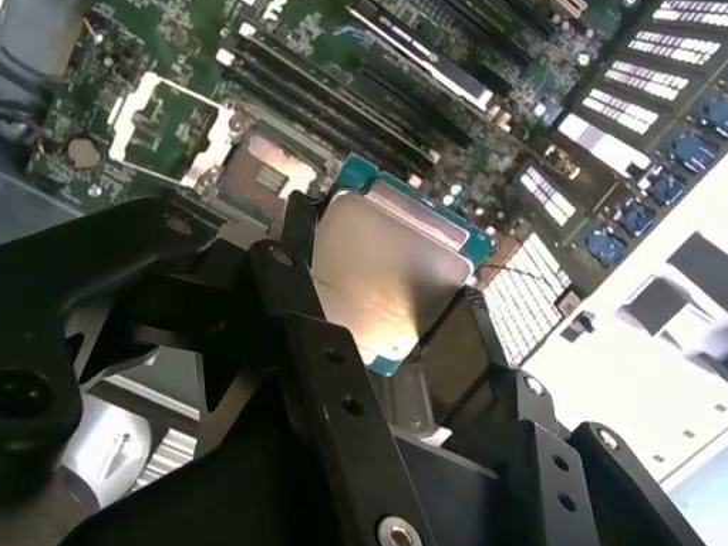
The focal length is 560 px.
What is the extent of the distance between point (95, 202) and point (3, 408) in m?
0.373

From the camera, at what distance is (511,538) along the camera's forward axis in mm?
78

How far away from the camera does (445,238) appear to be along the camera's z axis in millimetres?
141

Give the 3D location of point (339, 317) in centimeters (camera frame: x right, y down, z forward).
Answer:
(-0.7, 1.2, 14.8)

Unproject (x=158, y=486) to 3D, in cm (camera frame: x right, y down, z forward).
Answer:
(-2.4, 2.5, 6.5)

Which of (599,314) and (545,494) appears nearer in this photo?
(545,494)

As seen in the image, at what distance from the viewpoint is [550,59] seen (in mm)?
364

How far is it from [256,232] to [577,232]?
0.228 m

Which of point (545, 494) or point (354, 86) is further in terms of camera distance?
point (354, 86)

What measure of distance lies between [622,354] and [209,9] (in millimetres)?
436

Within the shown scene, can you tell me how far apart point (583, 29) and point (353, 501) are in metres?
0.371

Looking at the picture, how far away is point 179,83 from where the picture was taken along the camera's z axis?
1.188 ft

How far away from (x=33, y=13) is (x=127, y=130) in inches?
3.93

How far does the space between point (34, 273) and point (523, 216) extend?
1.153 ft

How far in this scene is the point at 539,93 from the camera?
1.227 ft

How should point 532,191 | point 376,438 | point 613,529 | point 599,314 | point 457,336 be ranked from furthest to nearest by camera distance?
point 532,191
point 599,314
point 457,336
point 613,529
point 376,438

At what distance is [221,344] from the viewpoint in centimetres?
10.5

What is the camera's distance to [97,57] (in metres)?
0.353

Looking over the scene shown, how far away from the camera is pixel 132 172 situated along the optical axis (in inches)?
15.24

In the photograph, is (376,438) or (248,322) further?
(248,322)

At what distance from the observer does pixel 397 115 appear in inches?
14.81

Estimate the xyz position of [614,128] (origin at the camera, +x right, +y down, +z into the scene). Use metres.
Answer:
(0.142, -0.082, 0.318)

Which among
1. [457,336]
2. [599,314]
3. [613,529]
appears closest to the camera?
[613,529]
